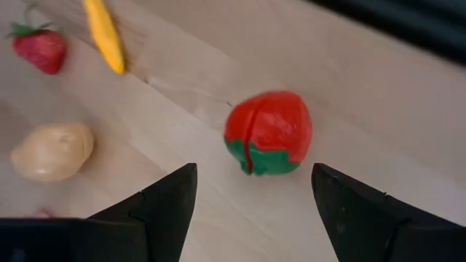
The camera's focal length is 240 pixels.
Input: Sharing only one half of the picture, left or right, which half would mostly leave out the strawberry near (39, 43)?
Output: Right.
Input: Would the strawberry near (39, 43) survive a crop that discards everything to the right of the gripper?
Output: Yes.
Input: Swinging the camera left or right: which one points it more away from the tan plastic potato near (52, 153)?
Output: Right.
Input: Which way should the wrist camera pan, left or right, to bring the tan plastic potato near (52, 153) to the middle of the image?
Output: Left.
